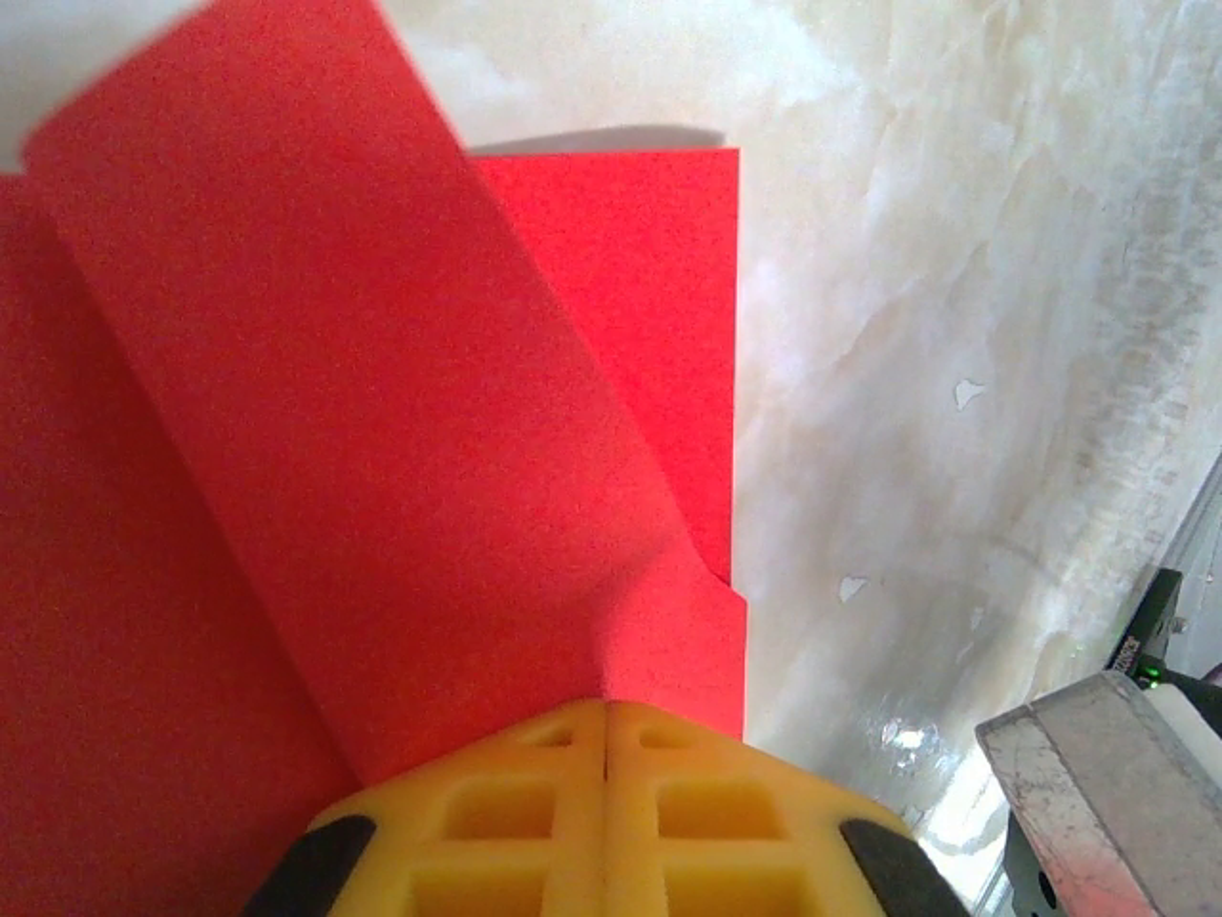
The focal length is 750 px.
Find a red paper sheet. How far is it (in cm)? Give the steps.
Location: (426, 476)
Edge pixels: (167, 39), (556, 701)
Span in pixels = sqrt((556 - 167)**2 + (701 - 39)**2) = 768 px
Physical span ~ 6.8 cm
Distance from the camera = focal length * physical span / span in pixels = 750 * 6.8 / 768 = 6.6 cm
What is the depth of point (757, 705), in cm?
12.4
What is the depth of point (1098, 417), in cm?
24.5
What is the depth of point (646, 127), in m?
0.079
